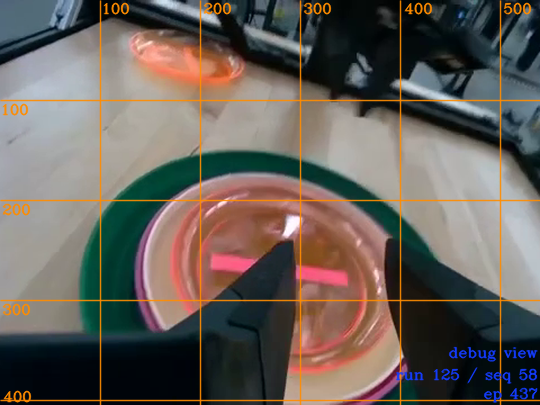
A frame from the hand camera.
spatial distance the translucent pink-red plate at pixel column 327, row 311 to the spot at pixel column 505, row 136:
566 mm
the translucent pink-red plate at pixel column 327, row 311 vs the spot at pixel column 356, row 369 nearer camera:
the spot at pixel column 356, row 369
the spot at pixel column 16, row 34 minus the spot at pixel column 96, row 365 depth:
434 mm
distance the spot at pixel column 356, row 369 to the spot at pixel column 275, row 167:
179 mm
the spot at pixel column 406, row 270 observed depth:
82 mm
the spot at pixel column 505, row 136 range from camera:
615 mm
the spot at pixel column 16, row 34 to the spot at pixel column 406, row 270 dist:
561 mm
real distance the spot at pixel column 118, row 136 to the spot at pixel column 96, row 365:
371 mm
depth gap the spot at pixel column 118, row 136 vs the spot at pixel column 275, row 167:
52 mm
